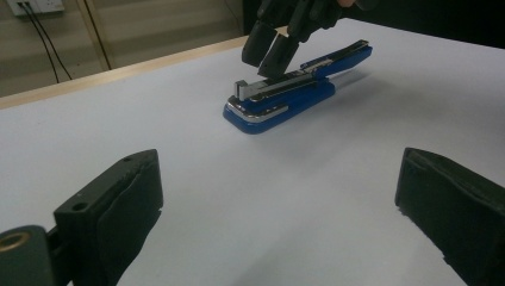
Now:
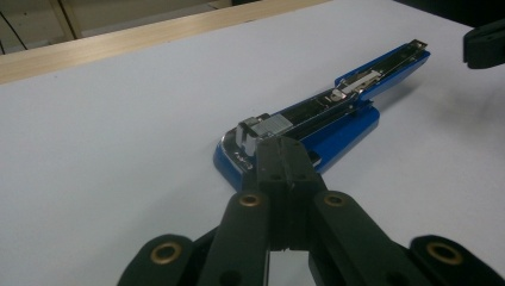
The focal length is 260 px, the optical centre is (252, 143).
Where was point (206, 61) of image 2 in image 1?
[219, 67]
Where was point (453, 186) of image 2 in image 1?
[380, 122]
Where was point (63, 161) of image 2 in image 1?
[134, 117]
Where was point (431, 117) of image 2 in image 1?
[376, 89]
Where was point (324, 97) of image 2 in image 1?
[291, 73]
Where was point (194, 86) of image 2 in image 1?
[211, 80]
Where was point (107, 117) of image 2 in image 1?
[157, 97]
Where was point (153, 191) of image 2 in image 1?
[186, 128]
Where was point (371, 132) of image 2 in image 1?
[329, 98]
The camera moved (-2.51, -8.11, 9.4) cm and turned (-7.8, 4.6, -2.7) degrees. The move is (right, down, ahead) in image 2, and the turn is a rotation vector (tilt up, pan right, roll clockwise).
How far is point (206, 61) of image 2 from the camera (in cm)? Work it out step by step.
Match in image 1: (219, 67)
Lens distortion: small
Without the rotation = (219, 67) rotated by (7.8, -4.6, 2.7) degrees = (200, 23)
Disparity in y = 23 - 61 = -38 px
Pixels from centre = 23 - 143 = -120 px
Depth = (focal length * move down - pixels from centre * move ahead) / disparity = (260 * (-8.11) - (-120) * 9.4) / (-38) = (-2108.6 - (-1128)) / (-38) = -980.6 / (-38) = 25.8 cm
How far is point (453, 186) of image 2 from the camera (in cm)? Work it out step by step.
Match in image 1: (380, 122)
Lens distortion: small
Without the rotation = (380, 122) rotated by (7.8, -4.6, 2.7) degrees = (359, 93)
Disparity in x = 359 - 453 = -94 px
Pixels from centre = 359 - 252 = 107 px
Depth = (focal length * move right - pixels from centre * move ahead) / disparity = (260 * (-2.51) - 107 * 9.4) / (-94) = (-652.6 - 1005.8) / (-94) = -1658.4 / (-94) = 17.6 cm
